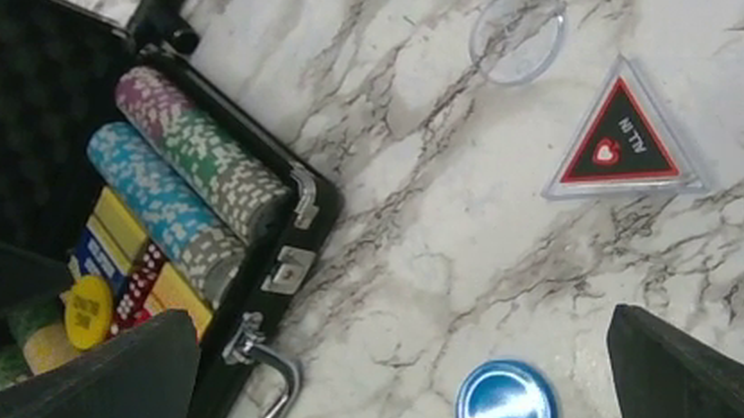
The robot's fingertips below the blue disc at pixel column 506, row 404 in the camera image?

No.

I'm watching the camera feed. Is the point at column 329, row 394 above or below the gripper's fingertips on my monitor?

Below.

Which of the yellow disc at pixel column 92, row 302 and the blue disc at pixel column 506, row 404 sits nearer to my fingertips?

The blue disc.

